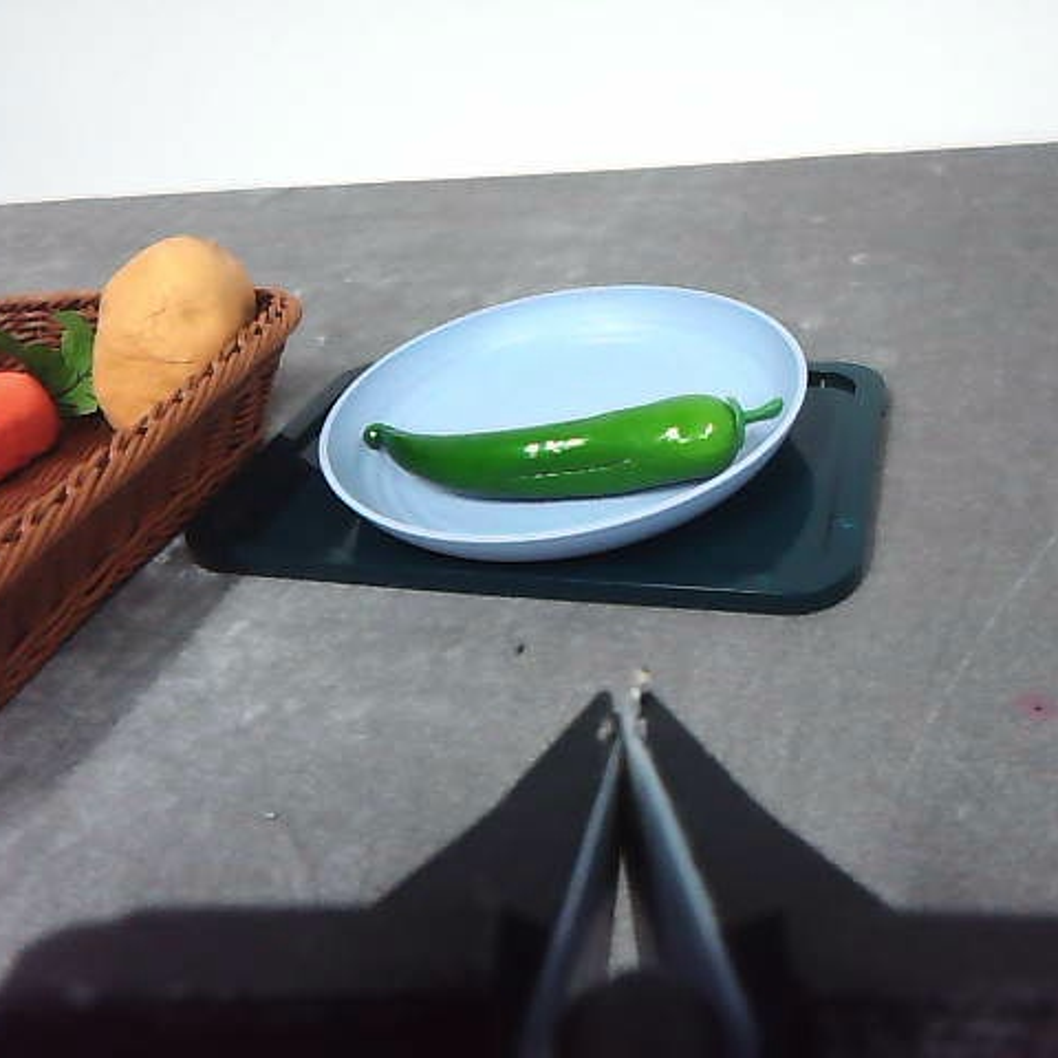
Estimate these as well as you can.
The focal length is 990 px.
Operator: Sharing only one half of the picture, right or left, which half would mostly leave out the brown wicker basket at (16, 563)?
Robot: Right
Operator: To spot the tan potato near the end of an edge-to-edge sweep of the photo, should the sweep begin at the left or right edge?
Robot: Right
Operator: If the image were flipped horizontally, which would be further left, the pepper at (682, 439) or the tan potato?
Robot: The pepper
